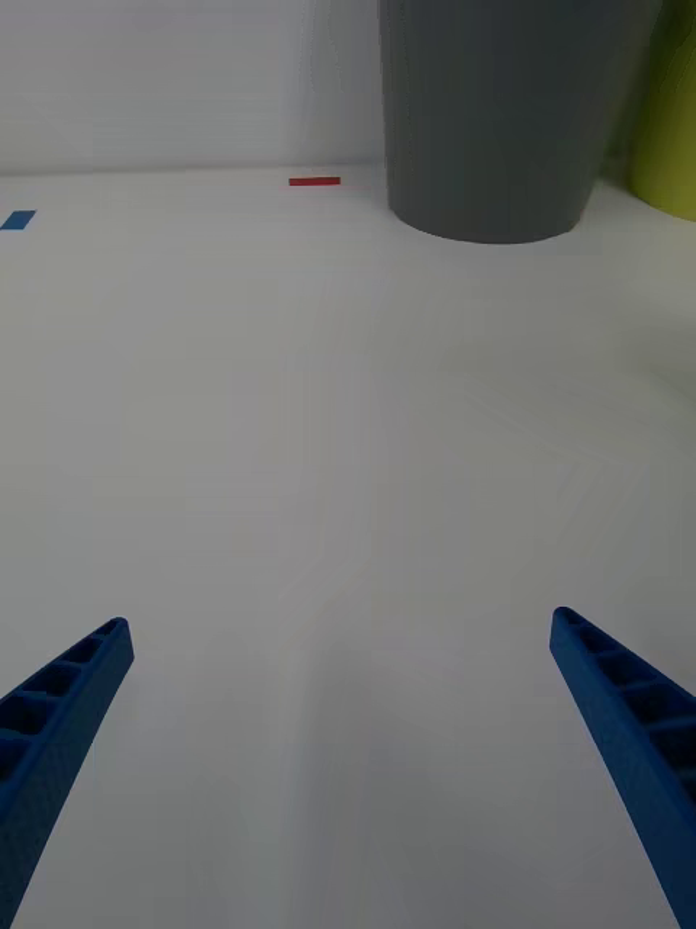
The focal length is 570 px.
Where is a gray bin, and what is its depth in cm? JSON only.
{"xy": [508, 116], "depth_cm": 34.9}
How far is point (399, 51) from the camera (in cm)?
35.8
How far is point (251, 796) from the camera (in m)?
0.160
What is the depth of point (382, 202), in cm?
46.9
